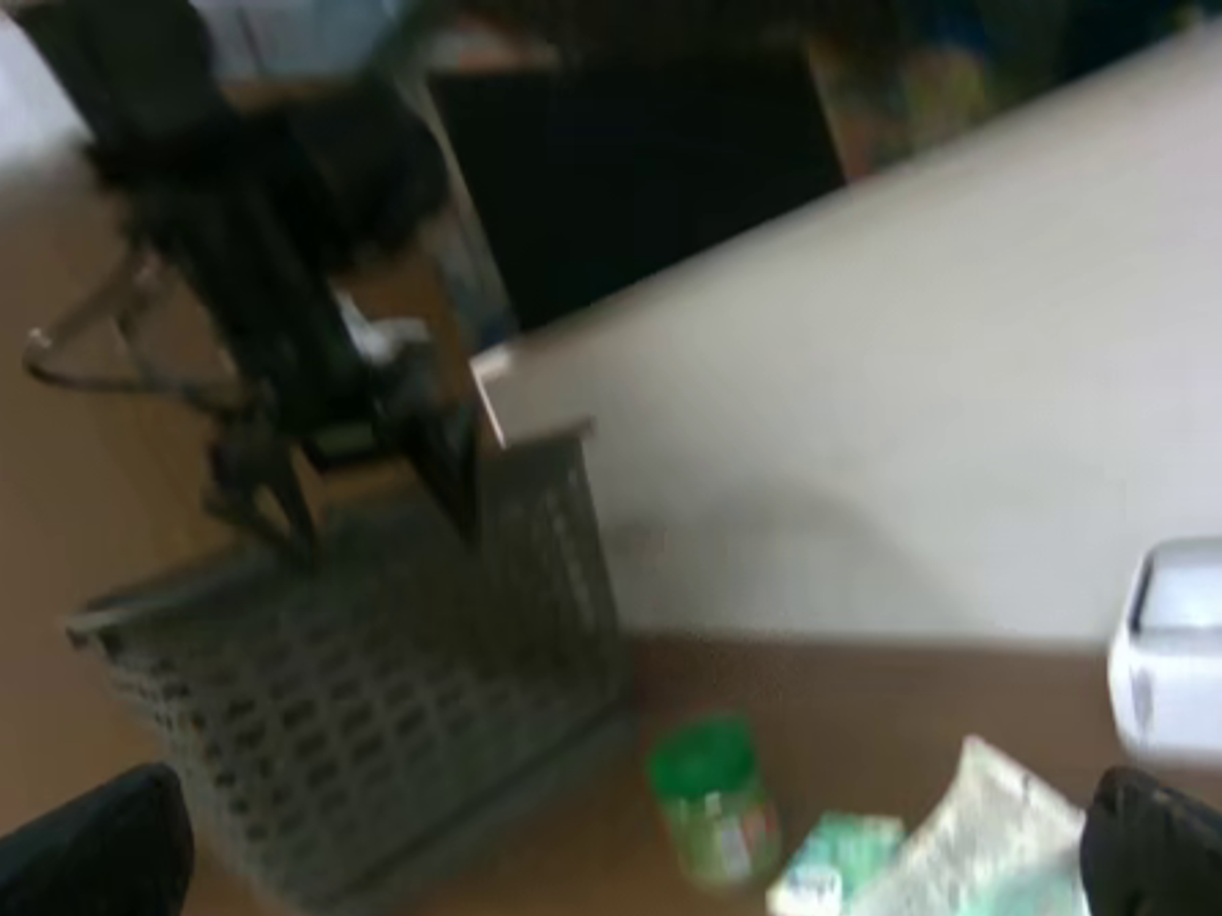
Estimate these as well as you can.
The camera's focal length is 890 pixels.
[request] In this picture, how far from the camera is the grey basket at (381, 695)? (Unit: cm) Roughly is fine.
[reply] 64 centimetres
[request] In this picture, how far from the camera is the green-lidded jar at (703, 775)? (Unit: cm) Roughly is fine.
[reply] 53 centimetres
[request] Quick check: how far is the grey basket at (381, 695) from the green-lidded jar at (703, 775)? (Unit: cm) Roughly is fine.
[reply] 25 centimetres
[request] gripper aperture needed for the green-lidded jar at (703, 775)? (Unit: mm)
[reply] 62 millimetres
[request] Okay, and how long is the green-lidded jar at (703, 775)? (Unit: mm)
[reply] 97 millimetres
